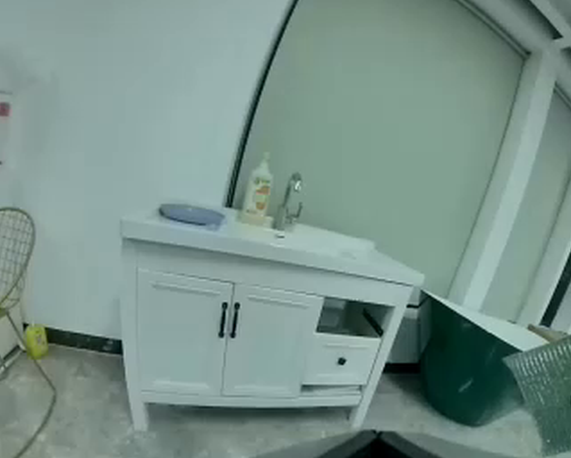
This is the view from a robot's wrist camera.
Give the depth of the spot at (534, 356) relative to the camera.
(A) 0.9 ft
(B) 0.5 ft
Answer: (B) 0.5 ft
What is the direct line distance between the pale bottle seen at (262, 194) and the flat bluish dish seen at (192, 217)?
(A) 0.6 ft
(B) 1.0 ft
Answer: (B) 1.0 ft
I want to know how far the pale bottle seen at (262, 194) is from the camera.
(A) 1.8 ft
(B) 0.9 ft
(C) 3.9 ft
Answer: (C) 3.9 ft
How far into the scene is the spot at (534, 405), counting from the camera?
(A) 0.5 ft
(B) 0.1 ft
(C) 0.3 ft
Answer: (A) 0.5 ft
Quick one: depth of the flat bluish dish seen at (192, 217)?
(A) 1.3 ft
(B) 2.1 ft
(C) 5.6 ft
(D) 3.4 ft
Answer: (D) 3.4 ft
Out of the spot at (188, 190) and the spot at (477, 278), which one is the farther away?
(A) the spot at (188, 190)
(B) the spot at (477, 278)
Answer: (B) the spot at (477, 278)
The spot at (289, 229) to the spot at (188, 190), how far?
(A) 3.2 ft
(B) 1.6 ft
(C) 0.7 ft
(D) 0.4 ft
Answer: (B) 1.6 ft
